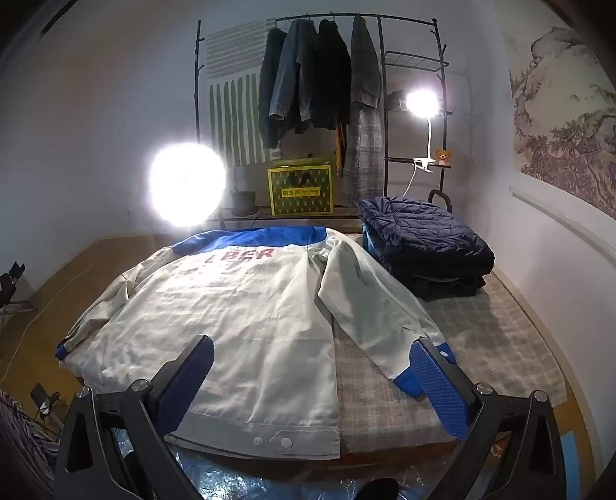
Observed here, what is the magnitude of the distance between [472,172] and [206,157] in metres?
1.650

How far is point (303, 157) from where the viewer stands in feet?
4.207

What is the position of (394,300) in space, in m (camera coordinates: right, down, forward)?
(0.170, 0.067, 0.443)

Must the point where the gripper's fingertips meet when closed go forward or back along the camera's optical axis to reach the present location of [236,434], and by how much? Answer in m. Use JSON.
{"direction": "forward", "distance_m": 0.114}

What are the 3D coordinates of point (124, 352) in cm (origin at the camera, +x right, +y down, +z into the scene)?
(-36.9, 17.3, 34.8)

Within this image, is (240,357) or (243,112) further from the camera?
(243,112)

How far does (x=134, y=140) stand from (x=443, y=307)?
2.366 meters

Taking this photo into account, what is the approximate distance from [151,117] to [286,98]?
1384 mm

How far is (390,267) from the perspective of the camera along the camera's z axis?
1.520ft

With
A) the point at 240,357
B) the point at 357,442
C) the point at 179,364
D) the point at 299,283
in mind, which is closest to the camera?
the point at 179,364

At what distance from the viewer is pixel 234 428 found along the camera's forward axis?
0.818ft

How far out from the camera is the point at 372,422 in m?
0.254

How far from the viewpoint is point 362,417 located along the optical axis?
0.263m

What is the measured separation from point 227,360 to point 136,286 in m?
0.417

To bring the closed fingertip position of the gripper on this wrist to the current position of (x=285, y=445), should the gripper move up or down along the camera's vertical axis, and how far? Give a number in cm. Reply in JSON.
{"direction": "down", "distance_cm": 18.6}

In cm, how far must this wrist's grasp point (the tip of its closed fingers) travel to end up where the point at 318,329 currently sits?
26.5

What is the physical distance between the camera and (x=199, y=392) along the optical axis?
0.294 metres

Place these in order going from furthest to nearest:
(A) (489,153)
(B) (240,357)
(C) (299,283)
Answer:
1. (A) (489,153)
2. (C) (299,283)
3. (B) (240,357)

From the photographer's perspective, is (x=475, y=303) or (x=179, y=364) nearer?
(x=179, y=364)

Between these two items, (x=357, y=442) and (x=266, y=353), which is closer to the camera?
(x=357, y=442)

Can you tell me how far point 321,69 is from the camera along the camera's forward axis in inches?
29.57

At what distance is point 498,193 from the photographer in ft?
3.331

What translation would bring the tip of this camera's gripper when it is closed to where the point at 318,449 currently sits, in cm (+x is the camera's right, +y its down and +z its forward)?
(1.1, 18.6, 9.6)

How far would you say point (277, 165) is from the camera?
1.254m

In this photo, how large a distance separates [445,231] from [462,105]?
1.409 m

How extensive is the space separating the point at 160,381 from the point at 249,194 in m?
1.389

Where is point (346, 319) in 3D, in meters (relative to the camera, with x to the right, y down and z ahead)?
(0.069, 0.096, 0.421)
